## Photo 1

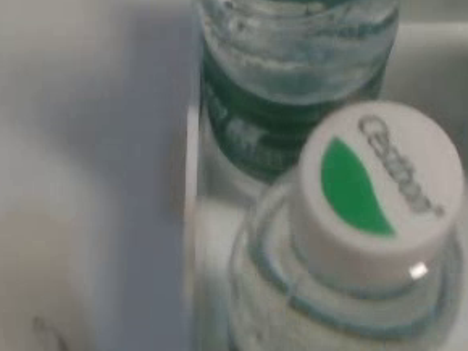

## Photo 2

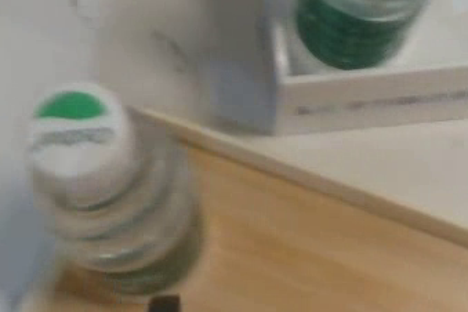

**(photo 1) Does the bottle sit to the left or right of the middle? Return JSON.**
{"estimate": "right"}

